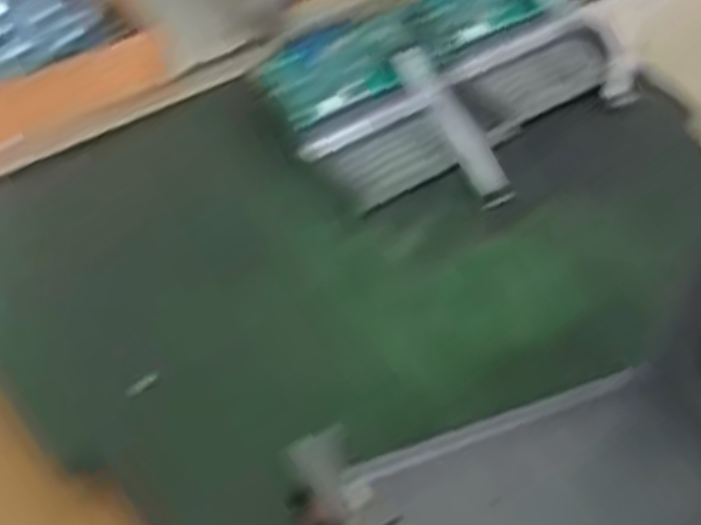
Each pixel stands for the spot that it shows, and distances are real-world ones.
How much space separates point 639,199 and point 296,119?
0.300m

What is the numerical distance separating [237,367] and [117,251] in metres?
0.120

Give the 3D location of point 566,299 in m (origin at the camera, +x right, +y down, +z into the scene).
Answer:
(0.167, 0.029, 0.873)

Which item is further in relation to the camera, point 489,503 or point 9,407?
point 9,407

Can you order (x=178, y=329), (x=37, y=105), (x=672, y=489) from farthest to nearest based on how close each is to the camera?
1. (x=37, y=105)
2. (x=178, y=329)
3. (x=672, y=489)

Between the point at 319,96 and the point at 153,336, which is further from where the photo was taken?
the point at 319,96

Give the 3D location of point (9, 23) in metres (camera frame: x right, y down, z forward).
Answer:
(-0.267, -0.186, 0.960)

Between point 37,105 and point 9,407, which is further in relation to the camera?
point 37,105

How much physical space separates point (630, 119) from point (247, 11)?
332mm

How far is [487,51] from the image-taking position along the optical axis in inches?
38.02

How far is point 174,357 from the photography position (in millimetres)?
765

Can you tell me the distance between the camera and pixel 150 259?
78.3 cm

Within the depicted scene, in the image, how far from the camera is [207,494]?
75.5cm

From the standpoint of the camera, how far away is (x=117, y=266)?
790 mm

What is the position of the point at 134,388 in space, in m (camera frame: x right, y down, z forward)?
(-0.143, 0.085, 0.770)

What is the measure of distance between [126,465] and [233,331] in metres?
0.117

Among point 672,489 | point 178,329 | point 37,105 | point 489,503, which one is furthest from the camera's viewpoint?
point 37,105

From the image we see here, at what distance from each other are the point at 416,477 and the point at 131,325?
249mm

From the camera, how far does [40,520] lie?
0.767m

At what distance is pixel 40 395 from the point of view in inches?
30.69

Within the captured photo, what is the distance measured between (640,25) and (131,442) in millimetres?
1234

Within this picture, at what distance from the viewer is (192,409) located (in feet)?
2.496

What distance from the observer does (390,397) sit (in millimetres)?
717
